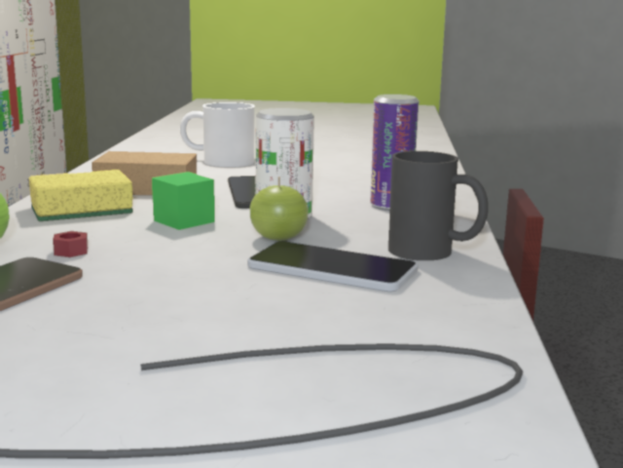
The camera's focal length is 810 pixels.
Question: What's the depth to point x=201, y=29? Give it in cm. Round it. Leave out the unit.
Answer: 190

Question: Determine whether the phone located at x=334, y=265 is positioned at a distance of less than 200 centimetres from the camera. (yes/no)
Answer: Yes.

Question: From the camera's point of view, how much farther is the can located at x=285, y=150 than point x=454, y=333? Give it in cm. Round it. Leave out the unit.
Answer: 26

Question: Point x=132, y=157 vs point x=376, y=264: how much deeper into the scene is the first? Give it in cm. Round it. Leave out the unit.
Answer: 29

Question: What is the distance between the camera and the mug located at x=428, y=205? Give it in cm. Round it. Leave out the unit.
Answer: 79

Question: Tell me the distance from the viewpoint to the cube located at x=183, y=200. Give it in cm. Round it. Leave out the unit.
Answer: 88

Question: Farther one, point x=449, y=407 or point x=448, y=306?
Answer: point x=448, y=306

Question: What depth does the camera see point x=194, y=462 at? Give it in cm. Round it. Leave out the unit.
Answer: 45

